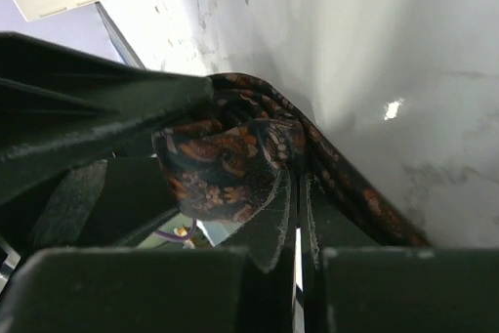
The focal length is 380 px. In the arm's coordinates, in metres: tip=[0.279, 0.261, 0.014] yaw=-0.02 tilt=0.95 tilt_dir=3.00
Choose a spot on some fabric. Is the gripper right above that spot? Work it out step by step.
Fabric: pixel (222, 160)
Spot straight below the gripper: (300, 178)
Gap right in the image ≈ -0.014 m
Gap up in the image ≈ 0.015 m
Image right, in the arm's axes = (cos(yaw), sin(yaw)) = (cos(-0.02), sin(-0.02)) = (1.000, -0.020)
Image up, in the arm's axes = (-sin(yaw), cos(yaw)) = (0.020, 1.000)
Move = gap right × image right + gap up × image up = -0.014 × (1.000, -0.020) + 0.015 × (0.020, 1.000) = (-0.014, 0.015) m
Target = tip + move = (0.279, 0.261) + (-0.014, 0.015) = (0.265, 0.276) m
Distance to move = √((-0.014)² + 0.015²) = 0.021 m
Lined up (within 0.02 m)? 0.021 ≥ 0.02, so no
